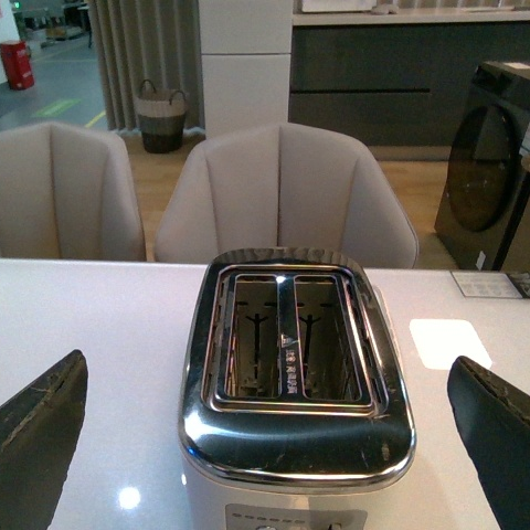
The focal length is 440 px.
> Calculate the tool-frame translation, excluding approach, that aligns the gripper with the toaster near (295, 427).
1.2 in to the right, 5.8 in down
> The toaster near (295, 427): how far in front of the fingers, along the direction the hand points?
~4.2 in
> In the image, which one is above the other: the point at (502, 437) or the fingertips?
the fingertips
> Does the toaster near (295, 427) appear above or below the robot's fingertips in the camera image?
below
